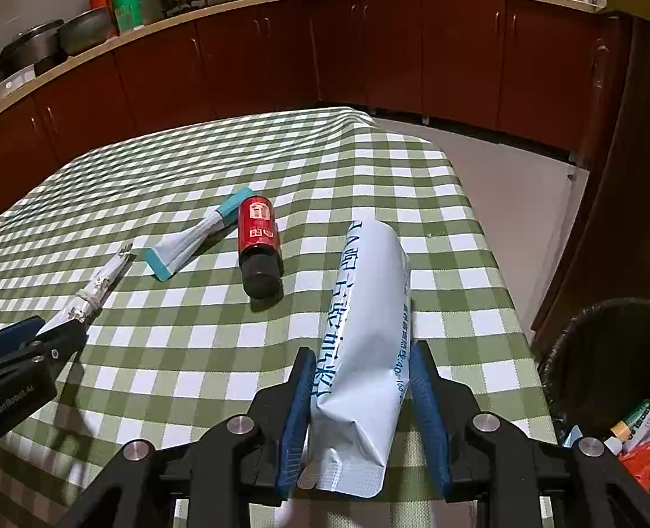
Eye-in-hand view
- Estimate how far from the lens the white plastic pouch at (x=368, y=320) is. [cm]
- about 11.2 cm
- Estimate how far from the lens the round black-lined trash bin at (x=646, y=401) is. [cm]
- about 20.3 cm
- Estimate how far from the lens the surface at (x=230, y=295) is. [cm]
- about 19.4 cm
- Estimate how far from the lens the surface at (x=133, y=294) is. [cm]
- about 20.9 cm
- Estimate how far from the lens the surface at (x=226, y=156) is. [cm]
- about 37.0 cm
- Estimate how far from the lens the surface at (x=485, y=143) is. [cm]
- about 152.6 cm
